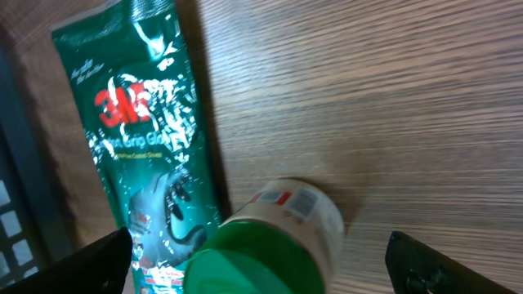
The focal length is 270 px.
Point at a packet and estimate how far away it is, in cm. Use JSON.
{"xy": [120, 44], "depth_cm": 19.7}
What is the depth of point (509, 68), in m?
0.119
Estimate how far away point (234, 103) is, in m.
0.187
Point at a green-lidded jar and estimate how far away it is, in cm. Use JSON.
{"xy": [271, 250], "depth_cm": 11.0}
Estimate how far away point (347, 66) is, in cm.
14.9
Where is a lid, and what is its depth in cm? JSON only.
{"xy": [251, 261], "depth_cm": 10.6}
